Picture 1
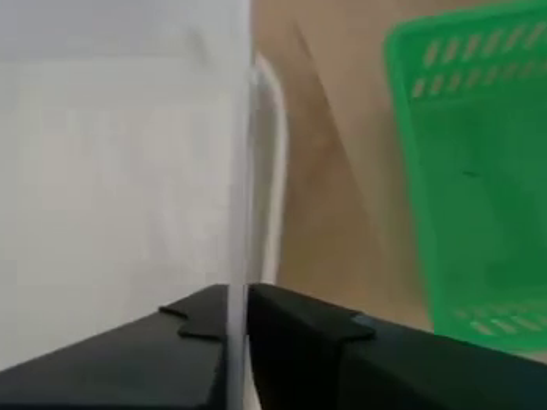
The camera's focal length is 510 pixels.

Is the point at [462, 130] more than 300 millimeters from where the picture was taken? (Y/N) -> N
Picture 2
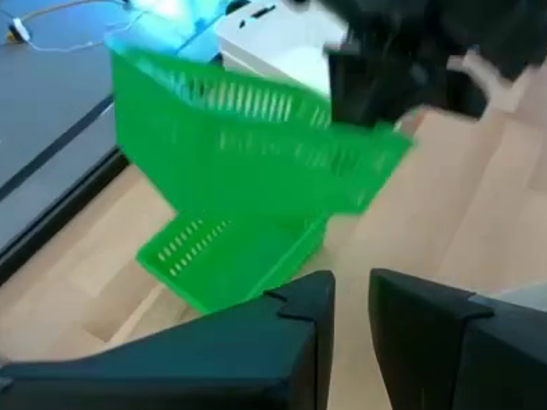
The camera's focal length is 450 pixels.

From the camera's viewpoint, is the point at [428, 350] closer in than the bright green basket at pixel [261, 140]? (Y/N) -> Y
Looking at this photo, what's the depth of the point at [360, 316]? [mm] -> 394 millimeters
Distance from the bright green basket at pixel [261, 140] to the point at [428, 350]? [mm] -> 185 millimeters
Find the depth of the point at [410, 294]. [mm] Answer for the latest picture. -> 76 millimeters
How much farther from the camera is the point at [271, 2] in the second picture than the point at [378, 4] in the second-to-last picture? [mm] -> 306 millimeters
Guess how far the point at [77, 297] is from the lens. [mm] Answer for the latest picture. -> 455 millimeters
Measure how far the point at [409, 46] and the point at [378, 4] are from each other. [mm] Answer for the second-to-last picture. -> 52 millimeters
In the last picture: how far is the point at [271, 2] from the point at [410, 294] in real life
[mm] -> 537 millimeters
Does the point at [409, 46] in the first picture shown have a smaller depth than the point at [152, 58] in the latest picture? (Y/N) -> Y
